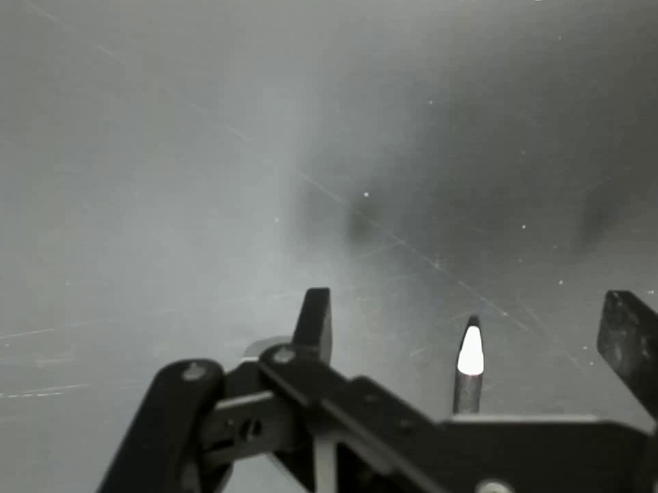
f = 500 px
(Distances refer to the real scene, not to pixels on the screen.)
Query: Give me the direct distance from pixel x=636, y=261 to pixel x=259, y=324.
Result: Around 16.1 centimetres.
Query: please estimate depth for pixel x=543, y=338
Result: Around 20.9 centimetres.
Query: Tell me the distance from the viewpoint to pixel x=534, y=59.
Result: Around 18.2 centimetres.
